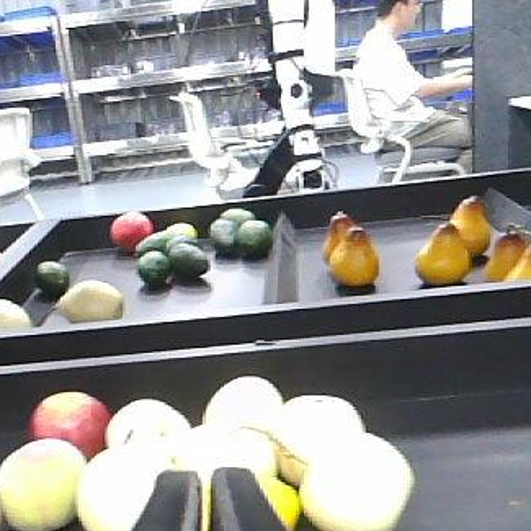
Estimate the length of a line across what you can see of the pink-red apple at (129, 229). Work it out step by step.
Real size ≈ 7.9 cm
Edges: (114, 243), (144, 216)
Apparent size = sqrt((144 - 114)^2 + (243 - 216)^2) = 40 px
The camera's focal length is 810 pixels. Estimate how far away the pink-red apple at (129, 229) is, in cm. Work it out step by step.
Depth = focal length * real size / apparent size = 810 * 7.9 / 40 = 160.0 cm
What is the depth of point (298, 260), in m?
1.390
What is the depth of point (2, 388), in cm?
86.0
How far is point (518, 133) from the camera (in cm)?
298.1
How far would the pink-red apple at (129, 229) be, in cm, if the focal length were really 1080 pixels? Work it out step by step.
Depth = focal length * real size / apparent size = 1080 * 7.9 / 40 = 213.3 cm
